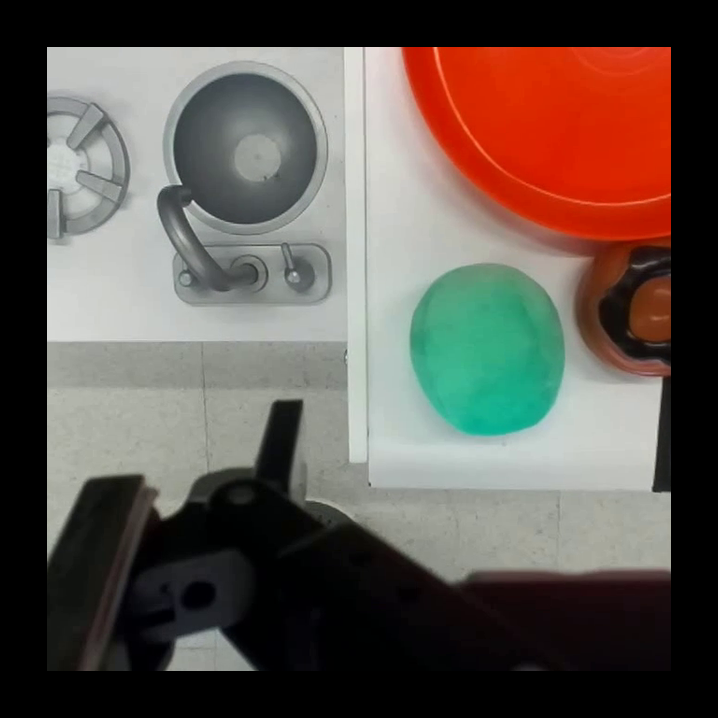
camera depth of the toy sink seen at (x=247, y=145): 27.6in.
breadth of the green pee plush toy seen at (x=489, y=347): 2.3in.
